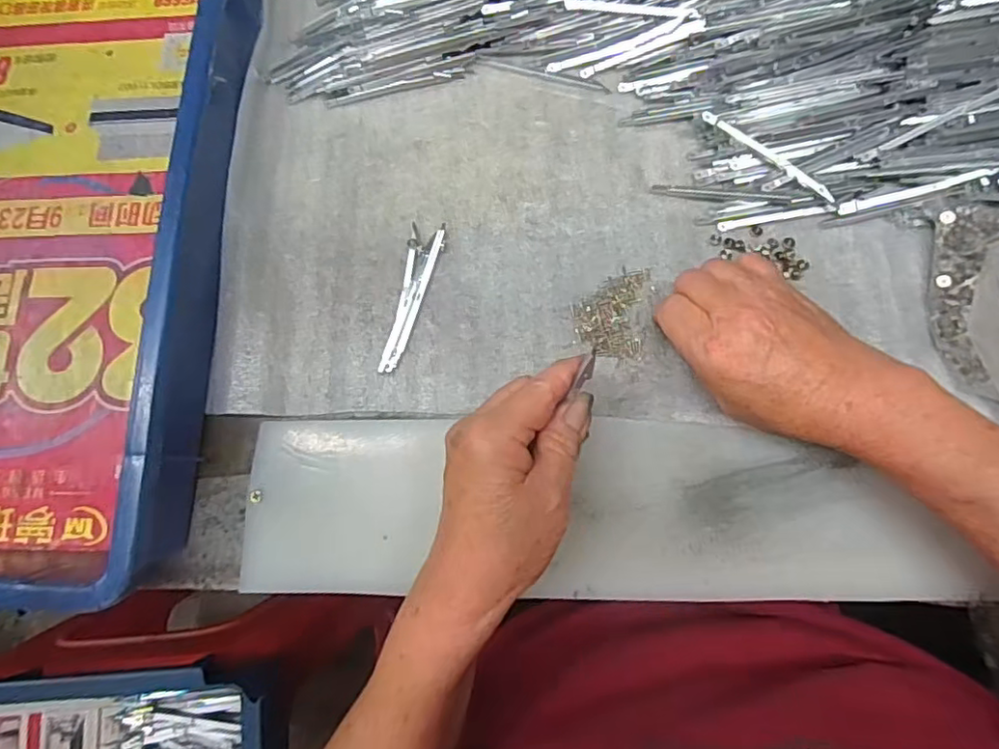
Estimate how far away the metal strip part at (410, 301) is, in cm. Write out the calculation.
Edges: (441, 225), (385, 374)
Actual size ≈ 9.9 cm
Size in pixels = √((441 - 385)² + (374 - 225)²) = 159 px
Focal length ≈ 600 px
Depth = focal length × actual size / size in pixels = 600 × 9.9 / 159 = 37.4 cm
